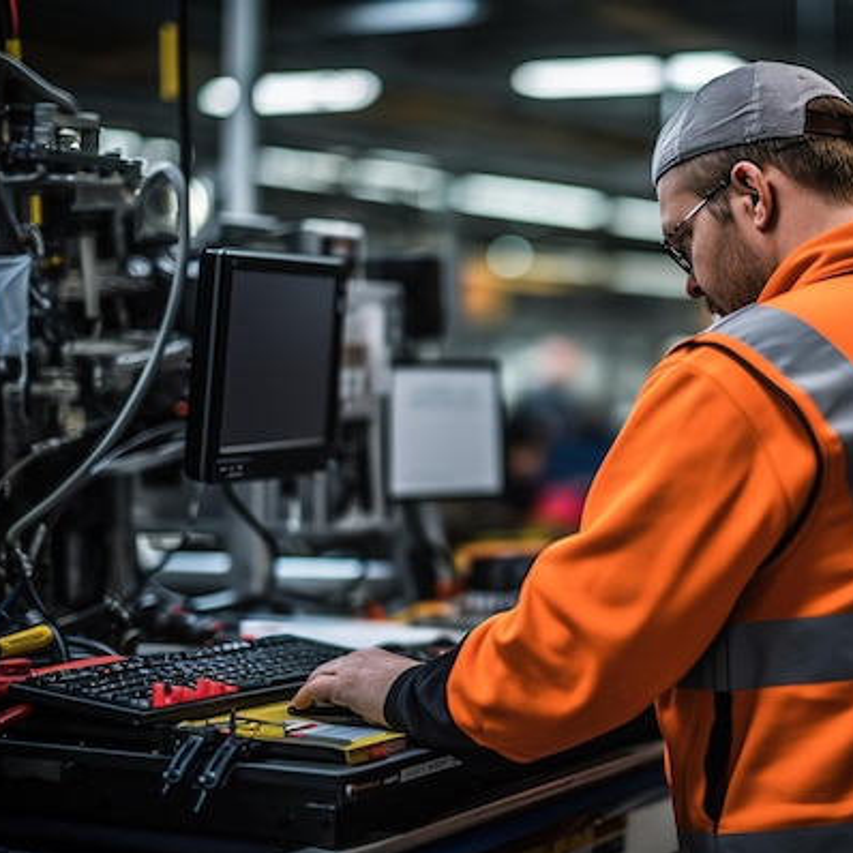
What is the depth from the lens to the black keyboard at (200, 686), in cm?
175.0
